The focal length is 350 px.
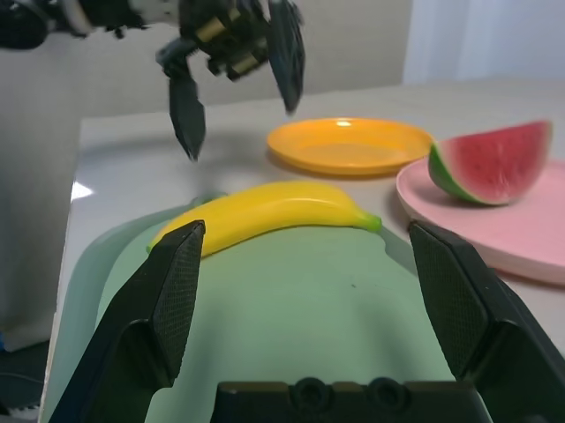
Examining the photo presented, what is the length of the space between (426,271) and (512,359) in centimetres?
3.9

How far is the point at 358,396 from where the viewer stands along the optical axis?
59mm

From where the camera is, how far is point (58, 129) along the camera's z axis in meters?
0.766

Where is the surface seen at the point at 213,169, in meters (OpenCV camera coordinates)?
(-0.069, -0.044, 0.374)

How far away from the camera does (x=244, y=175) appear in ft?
1.177

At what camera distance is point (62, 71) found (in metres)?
0.720

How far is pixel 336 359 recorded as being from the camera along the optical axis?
0.536ft

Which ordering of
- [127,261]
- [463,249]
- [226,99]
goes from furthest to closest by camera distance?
[226,99] → [127,261] → [463,249]

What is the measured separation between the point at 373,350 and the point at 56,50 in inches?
32.67

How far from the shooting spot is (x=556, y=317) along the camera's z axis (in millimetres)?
175

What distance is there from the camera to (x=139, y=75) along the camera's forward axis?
77.0 cm

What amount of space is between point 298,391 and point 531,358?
0.155 feet

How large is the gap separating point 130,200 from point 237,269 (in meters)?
0.150

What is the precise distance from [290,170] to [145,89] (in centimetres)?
57.1

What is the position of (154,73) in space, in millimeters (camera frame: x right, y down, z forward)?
(-278, -310, 778)

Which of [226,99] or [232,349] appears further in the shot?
[226,99]

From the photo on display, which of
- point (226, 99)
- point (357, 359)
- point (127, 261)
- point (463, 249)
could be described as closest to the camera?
point (463, 249)

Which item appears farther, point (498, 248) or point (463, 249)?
point (498, 248)

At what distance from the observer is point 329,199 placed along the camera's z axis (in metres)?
0.259

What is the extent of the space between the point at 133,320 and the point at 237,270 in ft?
0.475

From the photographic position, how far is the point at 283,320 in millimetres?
185

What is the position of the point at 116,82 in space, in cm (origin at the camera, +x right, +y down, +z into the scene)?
(-35.5, -28.5, 76.3)

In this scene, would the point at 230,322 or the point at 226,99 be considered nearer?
the point at 230,322
